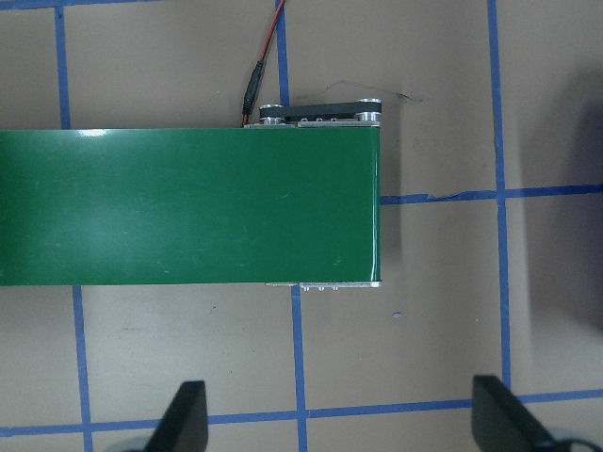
The point at (521, 284) — depth?
Answer:
504 millimeters
depth from camera for the point at (402, 81)
Answer:
489 millimeters
Out of the point at (304, 67) and the point at (39, 197), which one is the farther away?
Answer:
the point at (304, 67)
Camera distance of the point at (141, 81)?
Answer:
482 millimeters
what is distance of the point at (61, 349) to the camera
Answer:
493 millimeters
If I'm looking through this camera, how far away is the point at (565, 260)?
Answer:
504 millimeters
